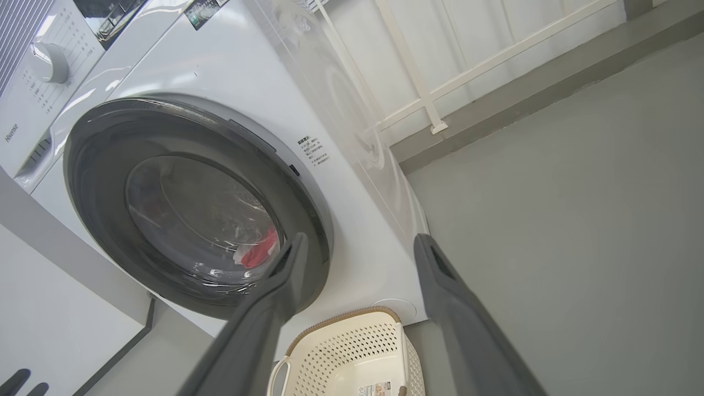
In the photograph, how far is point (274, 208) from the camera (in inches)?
16.81

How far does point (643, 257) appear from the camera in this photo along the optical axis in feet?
1.579

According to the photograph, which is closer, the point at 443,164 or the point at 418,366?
the point at 418,366

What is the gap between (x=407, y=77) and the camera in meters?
1.248

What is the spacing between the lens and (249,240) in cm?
62.5

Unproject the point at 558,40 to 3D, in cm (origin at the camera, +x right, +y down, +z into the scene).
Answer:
(92.4, -79.4, 114.7)

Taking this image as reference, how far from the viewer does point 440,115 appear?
4.532 feet

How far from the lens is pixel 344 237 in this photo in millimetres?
496

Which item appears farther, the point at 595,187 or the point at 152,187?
the point at 595,187

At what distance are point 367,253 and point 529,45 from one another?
1.187m

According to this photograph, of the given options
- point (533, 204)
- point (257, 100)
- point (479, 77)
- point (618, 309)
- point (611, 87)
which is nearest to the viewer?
point (257, 100)

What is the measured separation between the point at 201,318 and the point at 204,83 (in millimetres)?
580

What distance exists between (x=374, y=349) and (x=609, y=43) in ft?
4.770

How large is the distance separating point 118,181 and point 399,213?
0.524 meters

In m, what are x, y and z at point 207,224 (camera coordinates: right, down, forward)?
(-0.323, 0.012, 0.605)

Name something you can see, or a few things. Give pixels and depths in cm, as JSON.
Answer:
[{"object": "white panel", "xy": [54, 308], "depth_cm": 141.0}]

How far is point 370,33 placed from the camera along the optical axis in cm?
120.9

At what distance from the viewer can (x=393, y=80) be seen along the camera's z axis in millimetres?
1271
